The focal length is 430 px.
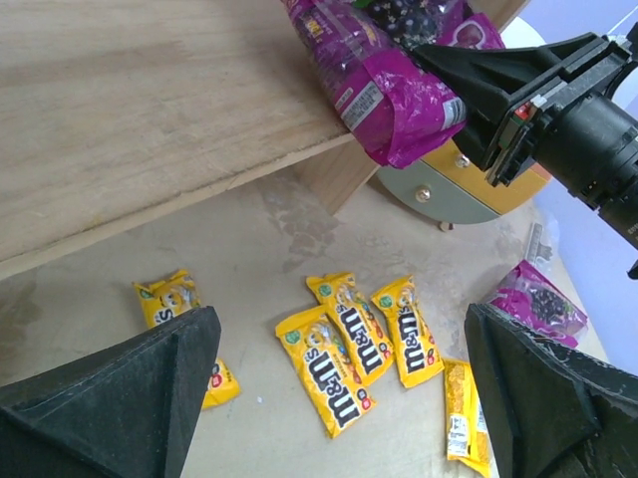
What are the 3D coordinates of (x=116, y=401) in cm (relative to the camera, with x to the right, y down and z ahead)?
(-4.1, 3.3, 9.1)

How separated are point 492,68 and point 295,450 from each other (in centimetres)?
35.8

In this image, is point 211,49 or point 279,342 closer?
point 211,49

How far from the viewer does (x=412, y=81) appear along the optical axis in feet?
0.844

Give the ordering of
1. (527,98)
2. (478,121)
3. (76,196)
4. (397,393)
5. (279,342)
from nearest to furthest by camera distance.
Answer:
(76,196)
(527,98)
(478,121)
(279,342)
(397,393)

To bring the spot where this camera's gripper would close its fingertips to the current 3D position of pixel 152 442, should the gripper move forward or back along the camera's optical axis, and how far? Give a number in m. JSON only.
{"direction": "back", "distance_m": 0.042}

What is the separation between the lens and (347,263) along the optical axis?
0.532 meters

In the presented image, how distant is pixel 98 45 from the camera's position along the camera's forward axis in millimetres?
249

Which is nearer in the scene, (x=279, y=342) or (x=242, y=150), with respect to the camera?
(x=242, y=150)

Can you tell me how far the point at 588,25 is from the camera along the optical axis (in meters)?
0.714

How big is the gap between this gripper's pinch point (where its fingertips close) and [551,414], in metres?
0.078

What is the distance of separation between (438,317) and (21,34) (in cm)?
49.2

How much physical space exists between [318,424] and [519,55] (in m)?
0.362

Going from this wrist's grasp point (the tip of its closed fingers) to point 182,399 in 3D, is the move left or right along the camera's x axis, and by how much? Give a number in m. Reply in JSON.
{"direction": "left", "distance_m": 0.046}

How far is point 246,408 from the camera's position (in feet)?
1.302

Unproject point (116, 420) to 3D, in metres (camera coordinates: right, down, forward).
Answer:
(-0.041, 0.037, 0.091)

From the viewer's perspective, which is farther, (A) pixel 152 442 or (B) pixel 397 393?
(B) pixel 397 393

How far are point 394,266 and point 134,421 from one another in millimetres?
487

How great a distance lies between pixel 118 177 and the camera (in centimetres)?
21.4

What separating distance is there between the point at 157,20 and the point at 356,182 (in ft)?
0.925

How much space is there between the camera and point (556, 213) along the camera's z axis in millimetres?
806

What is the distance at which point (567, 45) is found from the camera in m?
0.262

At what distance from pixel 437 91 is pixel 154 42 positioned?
0.572ft

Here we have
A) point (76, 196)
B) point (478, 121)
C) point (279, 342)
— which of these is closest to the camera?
point (76, 196)

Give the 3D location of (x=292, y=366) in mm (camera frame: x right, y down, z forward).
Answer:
(-25, 129, 434)

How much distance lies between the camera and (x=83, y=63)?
0.239 metres

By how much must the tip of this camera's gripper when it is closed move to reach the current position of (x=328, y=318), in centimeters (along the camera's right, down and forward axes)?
(0.3, 6.0, 31.9)
